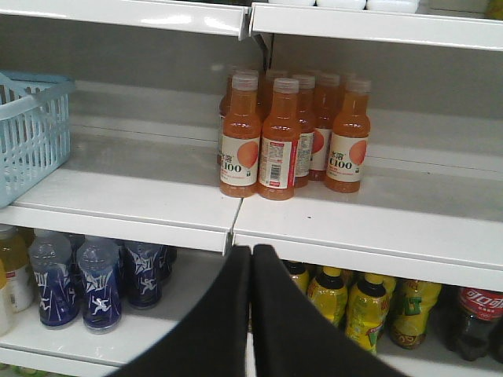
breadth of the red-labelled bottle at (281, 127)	5.8 centimetres
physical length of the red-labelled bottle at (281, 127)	19.8 centimetres
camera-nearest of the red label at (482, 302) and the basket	the basket
